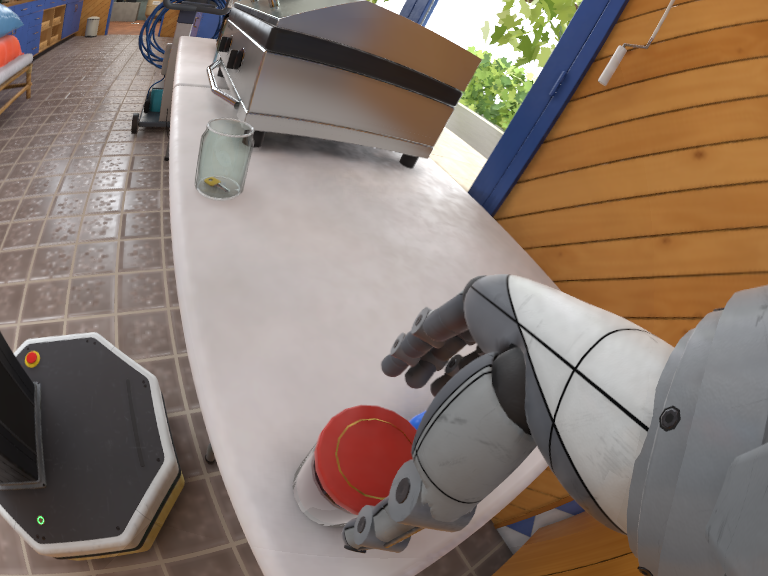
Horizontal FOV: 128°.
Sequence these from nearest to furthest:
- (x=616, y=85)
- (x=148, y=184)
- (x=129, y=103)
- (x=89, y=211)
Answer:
(x=616, y=85) < (x=89, y=211) < (x=148, y=184) < (x=129, y=103)

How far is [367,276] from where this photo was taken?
474mm

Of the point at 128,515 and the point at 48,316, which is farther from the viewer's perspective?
the point at 48,316

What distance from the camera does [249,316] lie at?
1.128ft

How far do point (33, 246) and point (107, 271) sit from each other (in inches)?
17.29

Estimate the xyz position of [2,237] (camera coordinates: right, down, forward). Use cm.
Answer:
(-169.2, -22.4, 83.2)

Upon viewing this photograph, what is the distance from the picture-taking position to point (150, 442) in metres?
0.57

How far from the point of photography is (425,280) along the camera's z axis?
526 millimetres

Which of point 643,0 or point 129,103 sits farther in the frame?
point 129,103

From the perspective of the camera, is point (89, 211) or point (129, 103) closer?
point (89, 211)

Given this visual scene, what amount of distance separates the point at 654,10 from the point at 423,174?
2.596ft

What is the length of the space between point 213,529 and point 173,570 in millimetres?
171

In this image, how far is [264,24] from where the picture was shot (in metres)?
0.48

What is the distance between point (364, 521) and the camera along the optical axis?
0.11m

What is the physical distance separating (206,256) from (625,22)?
103.3 cm

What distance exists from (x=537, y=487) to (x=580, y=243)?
0.73 m

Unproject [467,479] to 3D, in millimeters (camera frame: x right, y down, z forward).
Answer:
(22, 51, 80)

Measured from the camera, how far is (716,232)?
1.552 ft

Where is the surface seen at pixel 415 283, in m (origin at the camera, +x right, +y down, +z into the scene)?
(0.047, -0.007, 0.509)

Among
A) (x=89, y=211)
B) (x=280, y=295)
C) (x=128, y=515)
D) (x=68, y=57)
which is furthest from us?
(x=68, y=57)

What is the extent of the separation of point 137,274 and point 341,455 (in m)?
1.34

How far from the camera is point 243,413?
0.27m

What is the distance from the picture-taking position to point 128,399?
0.60m
